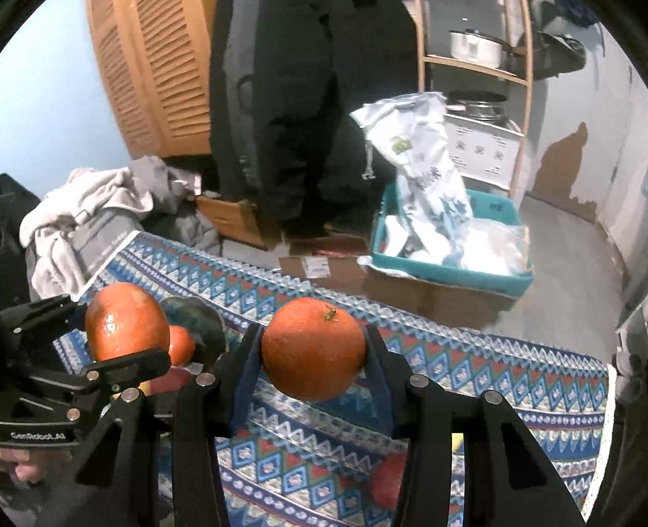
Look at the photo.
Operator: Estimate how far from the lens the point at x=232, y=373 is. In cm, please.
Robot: I'd estimate 7.9 centimeters.
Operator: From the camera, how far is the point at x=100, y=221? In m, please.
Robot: Looks like 0.503 meters.
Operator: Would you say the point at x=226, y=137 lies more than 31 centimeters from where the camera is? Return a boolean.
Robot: True
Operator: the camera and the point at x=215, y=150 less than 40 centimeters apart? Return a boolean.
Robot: False
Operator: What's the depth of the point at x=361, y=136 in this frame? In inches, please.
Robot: Around 20.2 inches.
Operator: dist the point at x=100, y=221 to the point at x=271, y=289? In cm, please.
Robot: It's about 54.4 centimeters.
